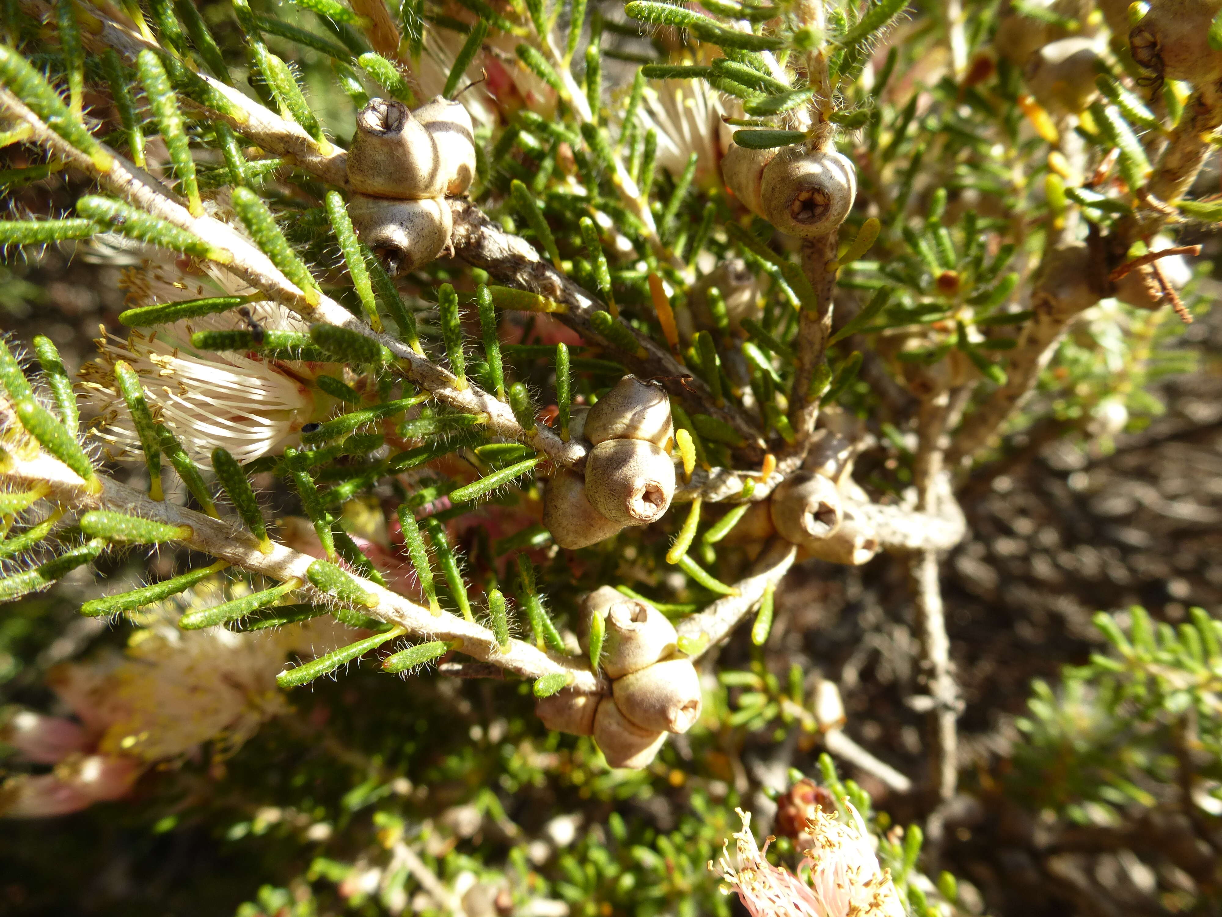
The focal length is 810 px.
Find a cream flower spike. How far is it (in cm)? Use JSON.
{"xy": [201, 381], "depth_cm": 5.2}
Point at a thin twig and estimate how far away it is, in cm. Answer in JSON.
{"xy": [812, 333], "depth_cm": 5.1}
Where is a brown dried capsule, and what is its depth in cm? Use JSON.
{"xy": [402, 229], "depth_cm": 4.3}
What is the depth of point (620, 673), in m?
0.050
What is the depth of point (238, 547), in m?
0.042
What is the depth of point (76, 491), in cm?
3.9
